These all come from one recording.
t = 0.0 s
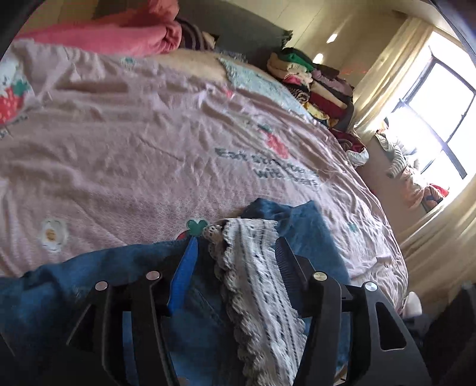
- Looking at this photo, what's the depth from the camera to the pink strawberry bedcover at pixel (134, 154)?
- 18.9 centimetres
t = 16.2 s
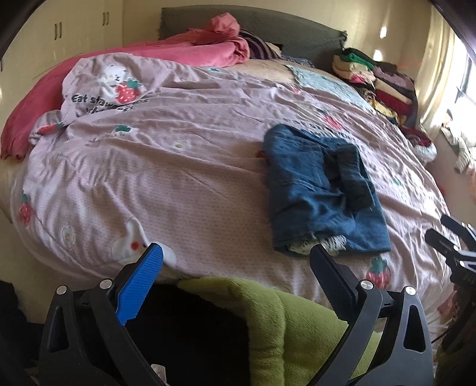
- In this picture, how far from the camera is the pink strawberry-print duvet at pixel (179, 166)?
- 23.5 centimetres
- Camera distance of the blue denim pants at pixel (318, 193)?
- 18.1 centimetres
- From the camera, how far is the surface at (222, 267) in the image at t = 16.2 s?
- 17.9 centimetres
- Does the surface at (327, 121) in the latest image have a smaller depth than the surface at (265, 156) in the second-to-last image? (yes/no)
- no
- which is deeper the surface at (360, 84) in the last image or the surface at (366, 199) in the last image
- the surface at (360, 84) in the last image
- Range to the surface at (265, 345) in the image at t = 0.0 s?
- 11.0 centimetres
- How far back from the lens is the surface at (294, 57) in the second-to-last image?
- 131.8 centimetres
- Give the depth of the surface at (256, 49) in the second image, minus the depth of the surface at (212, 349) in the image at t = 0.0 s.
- 104.9 centimetres
